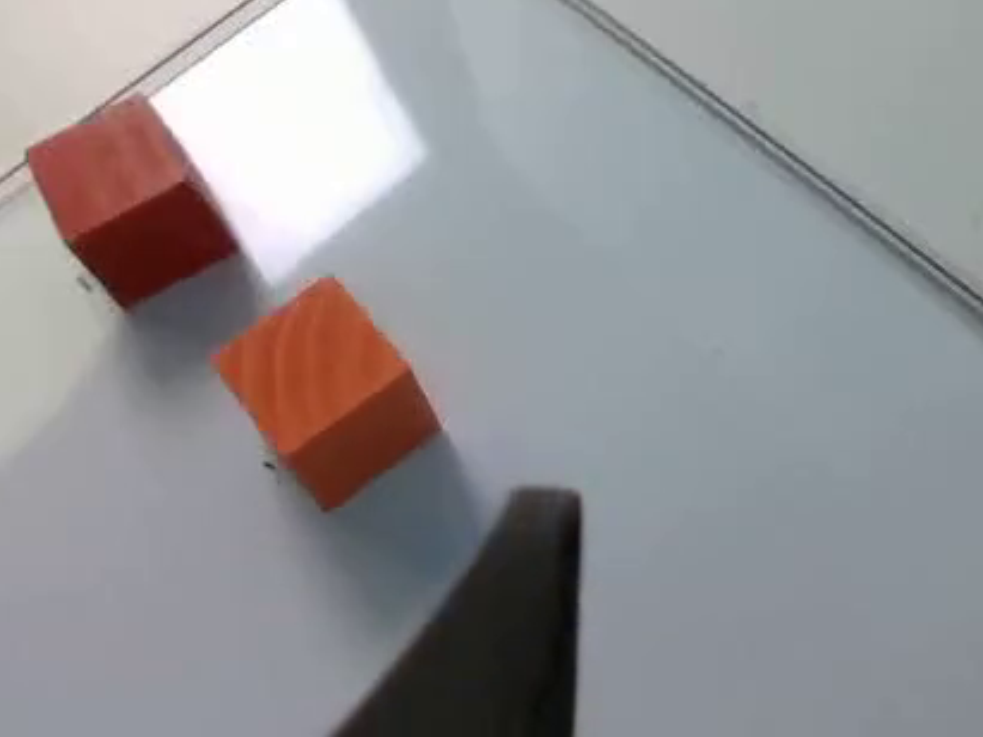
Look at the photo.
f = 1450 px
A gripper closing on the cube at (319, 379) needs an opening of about 4.7 cm.
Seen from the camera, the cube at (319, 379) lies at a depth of 47.0 cm.
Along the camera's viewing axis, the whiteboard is 48.6 cm out.
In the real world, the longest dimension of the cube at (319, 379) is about 6.7 cm.
